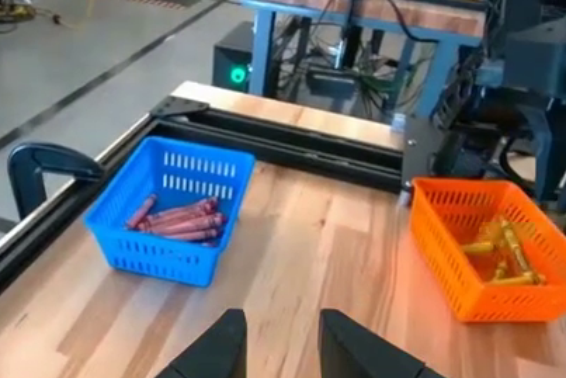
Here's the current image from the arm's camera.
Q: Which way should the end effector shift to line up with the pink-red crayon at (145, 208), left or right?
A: left
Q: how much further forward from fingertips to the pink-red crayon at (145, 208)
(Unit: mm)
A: 333
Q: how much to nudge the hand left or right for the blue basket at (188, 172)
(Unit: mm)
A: 71 left
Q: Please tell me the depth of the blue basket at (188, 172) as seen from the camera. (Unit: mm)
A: 471
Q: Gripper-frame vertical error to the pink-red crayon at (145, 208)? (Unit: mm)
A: 54 down
